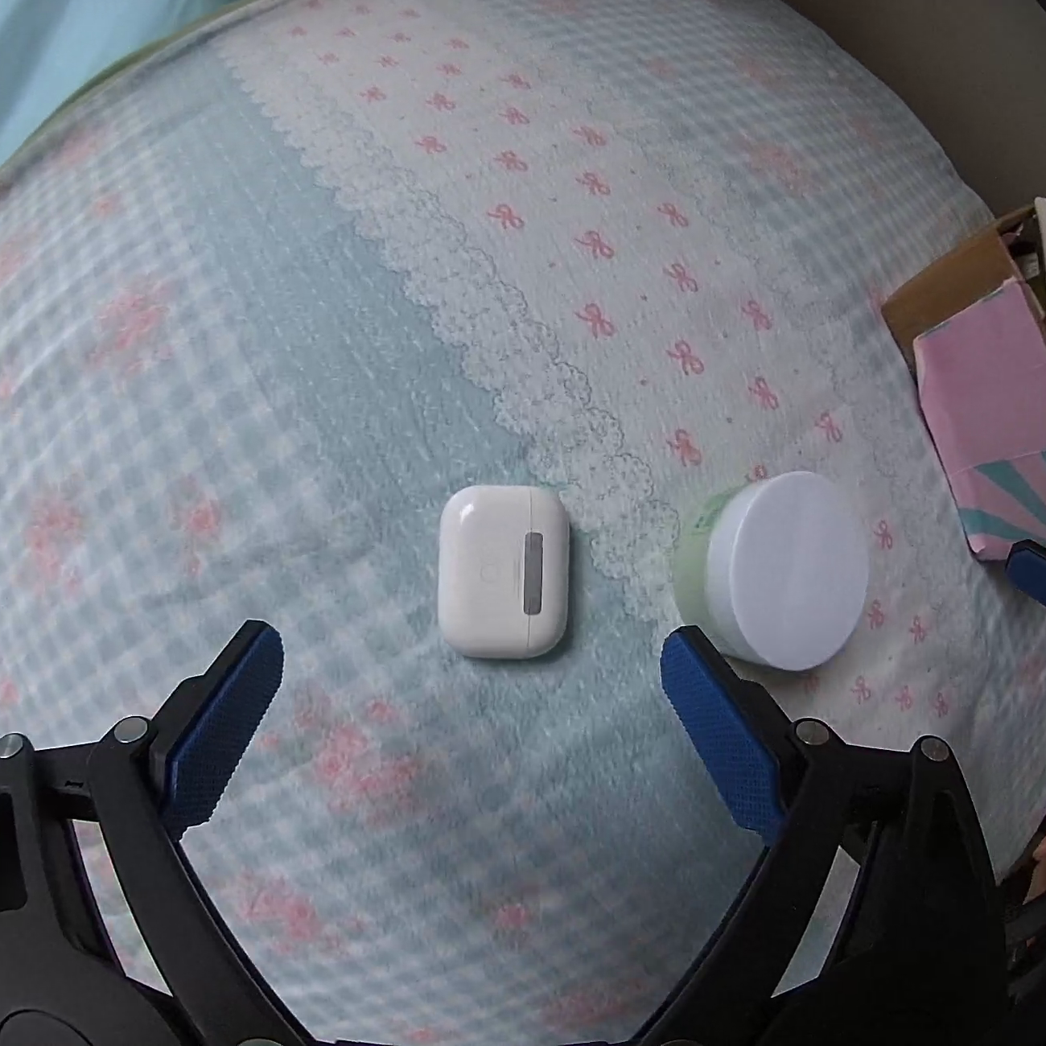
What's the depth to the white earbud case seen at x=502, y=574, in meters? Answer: 0.16m
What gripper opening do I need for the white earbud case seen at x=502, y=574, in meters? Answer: 0.04m
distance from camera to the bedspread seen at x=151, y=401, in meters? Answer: 0.18m
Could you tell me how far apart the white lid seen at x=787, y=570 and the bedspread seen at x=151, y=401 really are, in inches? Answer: 10in
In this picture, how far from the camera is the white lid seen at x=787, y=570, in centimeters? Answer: 14cm
